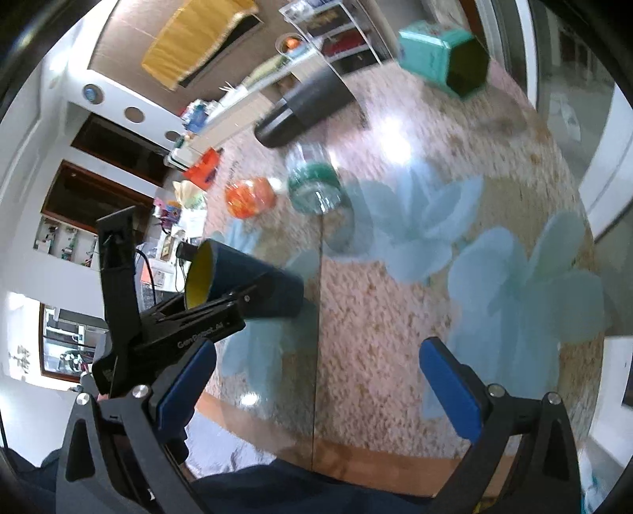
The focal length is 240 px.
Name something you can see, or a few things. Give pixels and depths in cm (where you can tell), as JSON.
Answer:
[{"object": "cup", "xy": [232, 267]}, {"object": "counter", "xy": [415, 301], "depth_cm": 33.0}]

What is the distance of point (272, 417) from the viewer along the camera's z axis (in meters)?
0.42

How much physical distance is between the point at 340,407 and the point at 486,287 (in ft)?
0.96

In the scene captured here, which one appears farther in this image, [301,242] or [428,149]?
[301,242]

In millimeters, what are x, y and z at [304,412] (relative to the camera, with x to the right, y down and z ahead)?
(-22, 255, 385)

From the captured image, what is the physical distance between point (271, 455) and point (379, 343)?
1.116 feet

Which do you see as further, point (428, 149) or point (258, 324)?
point (258, 324)

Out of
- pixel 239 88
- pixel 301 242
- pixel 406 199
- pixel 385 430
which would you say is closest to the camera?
pixel 385 430

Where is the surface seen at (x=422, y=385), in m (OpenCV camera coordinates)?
(0.150, 0.163, 0.295)

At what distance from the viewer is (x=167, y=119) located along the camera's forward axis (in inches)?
84.38

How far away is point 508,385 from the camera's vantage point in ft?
0.73

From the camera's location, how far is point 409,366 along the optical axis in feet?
1.03

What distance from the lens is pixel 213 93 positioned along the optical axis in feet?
5.99

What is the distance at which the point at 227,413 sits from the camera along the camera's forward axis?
0.48 meters

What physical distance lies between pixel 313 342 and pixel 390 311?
14.4cm

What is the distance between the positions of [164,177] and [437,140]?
4204 mm

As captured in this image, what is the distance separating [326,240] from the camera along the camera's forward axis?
43.8 centimetres

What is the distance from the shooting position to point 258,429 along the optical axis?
431 millimetres
